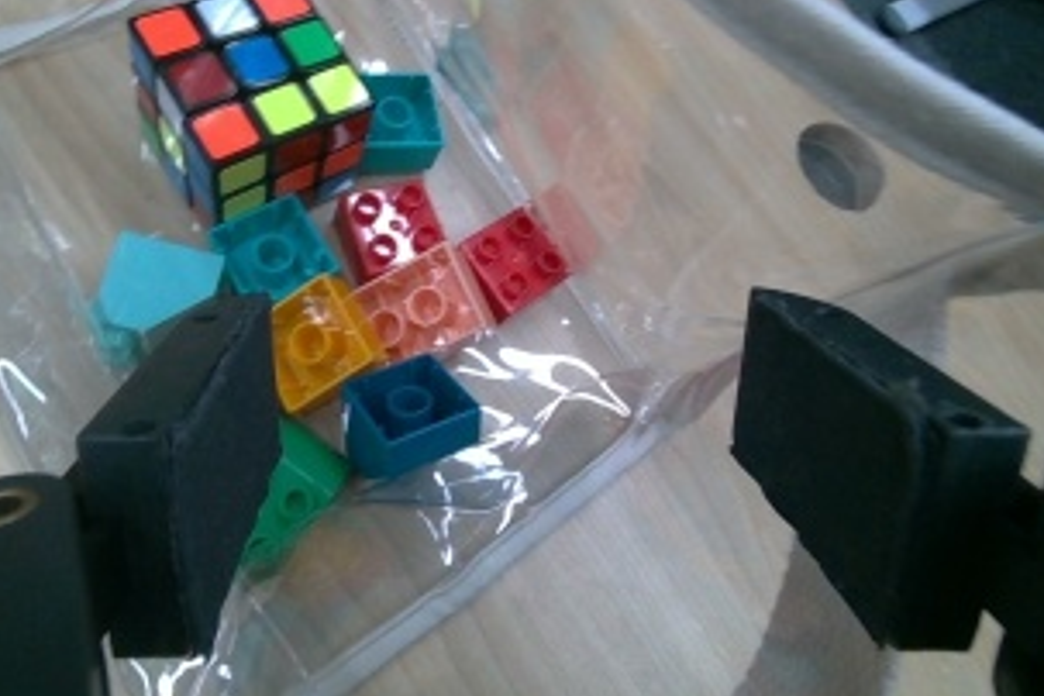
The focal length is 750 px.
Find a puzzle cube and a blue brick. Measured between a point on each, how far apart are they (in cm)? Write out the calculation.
Puzzle cube: pixel (253, 87), depth ≈ 22.2 cm
Blue brick: pixel (270, 242), depth ≈ 24.3 cm
Difference across the image ≈ 4.5 cm
Depth difference = 24.3 - 22.2 = 2.1 cm
Straight-line distance = √(difference across the image² + depth difference²) = √(4.5² + 2.1²) = 5.0 cm
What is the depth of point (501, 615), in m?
0.242
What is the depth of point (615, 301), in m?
0.299
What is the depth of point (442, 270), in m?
0.250
